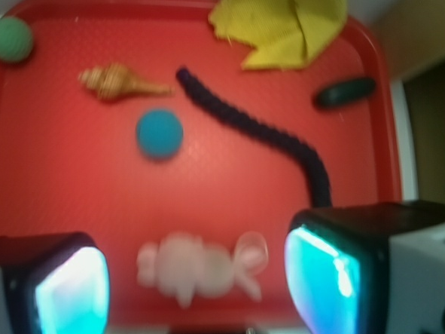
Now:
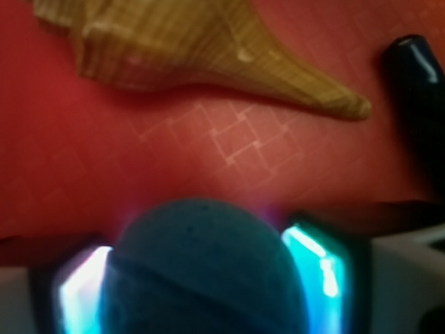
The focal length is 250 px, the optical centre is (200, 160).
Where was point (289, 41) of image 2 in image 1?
[150, 77]
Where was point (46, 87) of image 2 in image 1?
[82, 104]
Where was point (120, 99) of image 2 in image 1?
[105, 103]
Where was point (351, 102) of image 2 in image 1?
[169, 90]
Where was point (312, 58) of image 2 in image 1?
[158, 81]
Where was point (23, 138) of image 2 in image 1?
[77, 120]
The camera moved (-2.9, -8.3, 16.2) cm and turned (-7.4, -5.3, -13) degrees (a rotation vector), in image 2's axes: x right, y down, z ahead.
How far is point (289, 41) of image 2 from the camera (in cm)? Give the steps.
Same point in image 1: (150, 77)
Lens distortion: small
With the camera's turn undone = (150, 77) rotated by (7.4, 5.3, 13) degrees = (196, 34)
Disparity in x = 196 − 289 = -93 px
Pixels from centre = 196 − 200 = -4 px
Depth = (focal length × move right − pixels from centre × move ahead) ÷ disparity = (250 × (-2.9) − (-4) × 16.2) ÷ (-93) = (-725 − (-64.8)) ÷ (-93) = -660.2 ÷ (-93) = 7.1 cm
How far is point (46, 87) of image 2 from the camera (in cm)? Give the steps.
Same point in image 1: (82, 104)
Lens distortion: too large to triangulate
Depth by eye ≈ 6.8 cm
